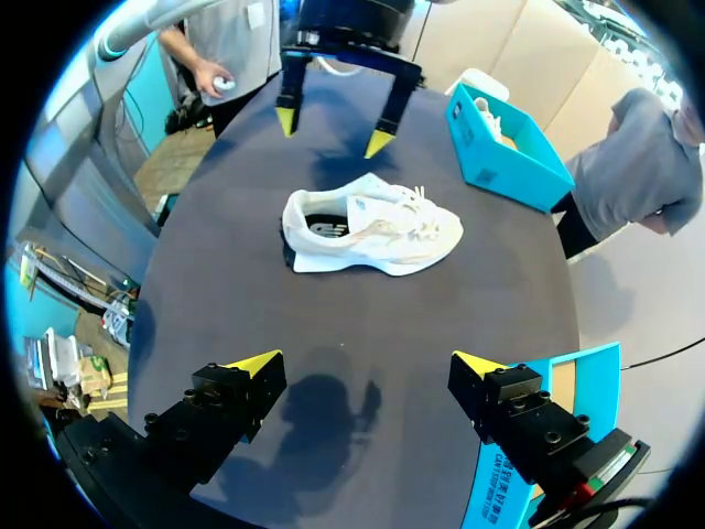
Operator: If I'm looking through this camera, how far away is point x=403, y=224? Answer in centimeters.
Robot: roughly 30.4 cm
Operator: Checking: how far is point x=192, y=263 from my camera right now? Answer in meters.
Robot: roughly 0.320 m
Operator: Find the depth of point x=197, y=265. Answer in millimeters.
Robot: roughly 321 mm
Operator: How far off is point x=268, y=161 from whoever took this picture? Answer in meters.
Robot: roughly 0.427 m
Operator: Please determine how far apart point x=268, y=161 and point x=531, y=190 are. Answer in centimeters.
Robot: roughly 63.6 cm
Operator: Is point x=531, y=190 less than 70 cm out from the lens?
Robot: yes
